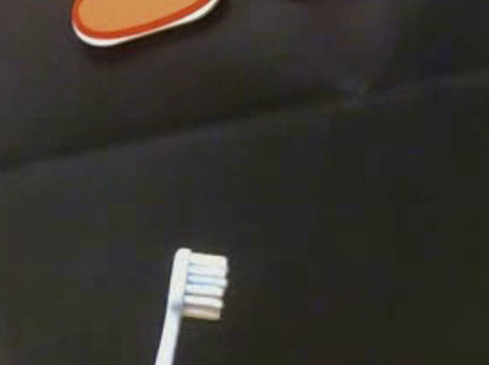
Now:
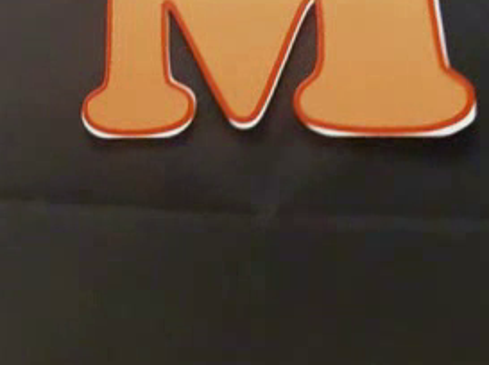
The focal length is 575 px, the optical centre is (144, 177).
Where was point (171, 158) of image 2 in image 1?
[203, 52]
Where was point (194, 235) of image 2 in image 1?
[265, 152]
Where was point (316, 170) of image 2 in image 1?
[406, 19]
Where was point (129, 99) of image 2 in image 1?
out of view
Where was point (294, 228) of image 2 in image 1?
[406, 107]
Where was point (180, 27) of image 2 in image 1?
out of view
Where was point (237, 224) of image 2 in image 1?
[324, 121]
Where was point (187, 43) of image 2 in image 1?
out of view
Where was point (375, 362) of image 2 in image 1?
out of view
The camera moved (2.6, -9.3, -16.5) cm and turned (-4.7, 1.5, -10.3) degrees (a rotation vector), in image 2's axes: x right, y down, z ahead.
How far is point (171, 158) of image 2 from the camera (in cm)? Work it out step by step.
Match in image 1: (203, 52)
Lens distortion: too large to triangulate
Depth by eye ≈ 52.0 cm
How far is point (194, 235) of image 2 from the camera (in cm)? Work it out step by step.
Match in image 1: (265, 152)
Lens distortion: too large to triangulate
Depth by eye ≈ 51.7 cm
